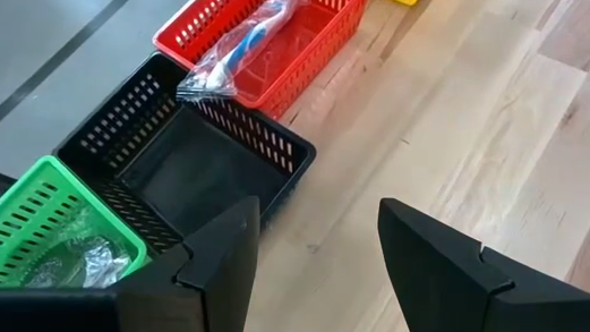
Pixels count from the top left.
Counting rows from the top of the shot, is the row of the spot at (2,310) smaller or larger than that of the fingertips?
Larger.
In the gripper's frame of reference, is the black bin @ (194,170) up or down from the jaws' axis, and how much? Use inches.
Down 2.2 in.
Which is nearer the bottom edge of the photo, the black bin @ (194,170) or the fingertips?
The fingertips.
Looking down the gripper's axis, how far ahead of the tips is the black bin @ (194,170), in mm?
Approximately 176 mm.
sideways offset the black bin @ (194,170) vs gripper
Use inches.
Left 3.4 in.
